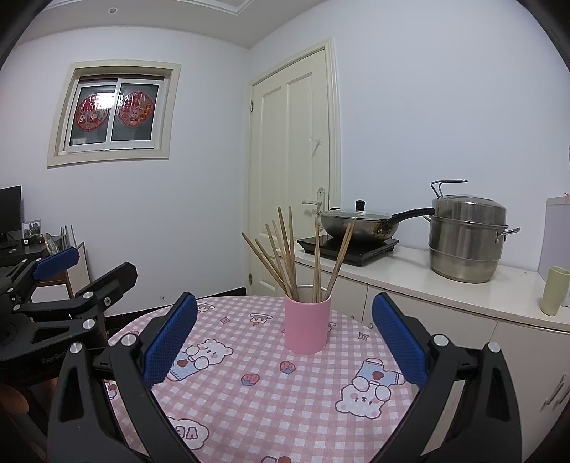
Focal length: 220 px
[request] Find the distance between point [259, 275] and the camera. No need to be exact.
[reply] Roughly 183 cm.
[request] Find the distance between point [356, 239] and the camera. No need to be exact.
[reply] Roughly 74 cm.
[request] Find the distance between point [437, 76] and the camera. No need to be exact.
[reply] Roughly 63 cm.
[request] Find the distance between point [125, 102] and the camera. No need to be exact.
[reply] Roughly 117 cm.
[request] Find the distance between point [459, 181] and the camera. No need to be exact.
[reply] Roughly 54 cm.
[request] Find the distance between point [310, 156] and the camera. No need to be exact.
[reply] Roughly 129 cm.
